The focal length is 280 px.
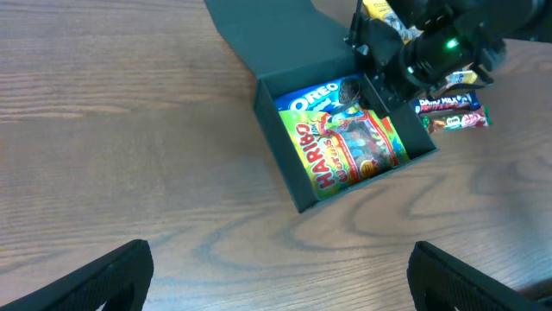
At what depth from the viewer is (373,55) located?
1.205 ft

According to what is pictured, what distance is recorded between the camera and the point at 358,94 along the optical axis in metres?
0.436

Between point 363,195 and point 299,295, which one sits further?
point 363,195

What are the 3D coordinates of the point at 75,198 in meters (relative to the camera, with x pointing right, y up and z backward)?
(-0.260, -0.054, -0.357)

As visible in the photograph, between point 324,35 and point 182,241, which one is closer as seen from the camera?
point 182,241

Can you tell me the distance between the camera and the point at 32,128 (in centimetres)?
37.7

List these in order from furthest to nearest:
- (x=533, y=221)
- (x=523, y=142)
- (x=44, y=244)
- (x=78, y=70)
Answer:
(x=523, y=142) > (x=533, y=221) > (x=78, y=70) > (x=44, y=244)

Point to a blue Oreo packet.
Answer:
[311,98]

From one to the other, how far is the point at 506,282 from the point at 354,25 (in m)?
0.441

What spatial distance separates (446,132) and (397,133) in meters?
0.121

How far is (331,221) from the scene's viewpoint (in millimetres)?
405

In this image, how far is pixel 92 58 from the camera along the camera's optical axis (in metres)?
0.426

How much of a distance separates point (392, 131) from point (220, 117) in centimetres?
26.9

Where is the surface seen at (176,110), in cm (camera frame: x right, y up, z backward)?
(-15.3, 7.0, -42.1)

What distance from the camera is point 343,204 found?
416 mm

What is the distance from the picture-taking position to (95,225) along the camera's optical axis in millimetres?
351

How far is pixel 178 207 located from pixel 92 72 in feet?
0.813

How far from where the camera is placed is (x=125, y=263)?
80 mm
